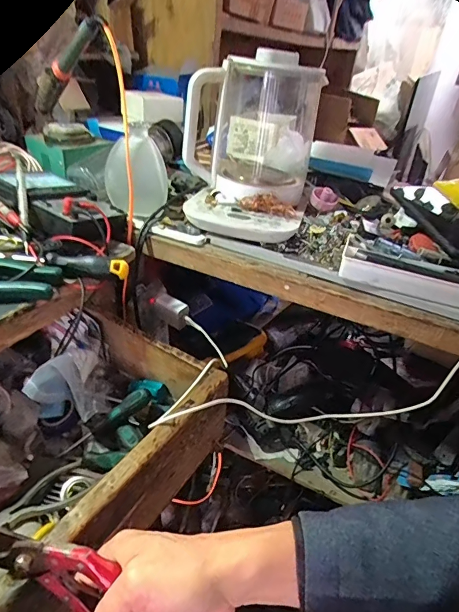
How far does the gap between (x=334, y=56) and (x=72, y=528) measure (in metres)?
1.674

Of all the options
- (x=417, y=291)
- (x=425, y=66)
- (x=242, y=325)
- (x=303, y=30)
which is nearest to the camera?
(x=417, y=291)

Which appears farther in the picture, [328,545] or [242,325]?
[242,325]

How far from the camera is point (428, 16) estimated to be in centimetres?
177.3

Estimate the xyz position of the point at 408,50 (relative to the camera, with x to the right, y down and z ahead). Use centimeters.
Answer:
(90.7, -129.2, 209.4)

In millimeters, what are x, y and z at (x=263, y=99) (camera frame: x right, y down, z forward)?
(48, -289, 582)

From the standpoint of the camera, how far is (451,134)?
2052 millimetres

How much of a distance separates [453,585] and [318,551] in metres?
0.093

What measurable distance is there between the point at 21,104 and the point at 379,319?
70.4cm

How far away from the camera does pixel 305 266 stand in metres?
0.530

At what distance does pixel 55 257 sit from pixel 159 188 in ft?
0.635

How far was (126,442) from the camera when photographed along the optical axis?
0.493 metres

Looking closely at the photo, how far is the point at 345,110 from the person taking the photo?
5.006 feet

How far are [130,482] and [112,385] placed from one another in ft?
0.702

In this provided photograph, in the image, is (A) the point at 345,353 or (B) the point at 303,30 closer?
(A) the point at 345,353

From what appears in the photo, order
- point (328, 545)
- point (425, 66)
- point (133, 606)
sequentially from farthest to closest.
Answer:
point (425, 66), point (328, 545), point (133, 606)

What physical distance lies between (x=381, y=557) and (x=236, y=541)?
10.5cm

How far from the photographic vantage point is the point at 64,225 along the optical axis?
0.522m

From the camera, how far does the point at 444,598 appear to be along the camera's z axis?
284mm

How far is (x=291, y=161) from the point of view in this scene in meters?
0.678

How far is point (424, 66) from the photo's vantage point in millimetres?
2075

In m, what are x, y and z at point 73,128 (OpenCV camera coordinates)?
(-0.249, -0.283, 0.661)
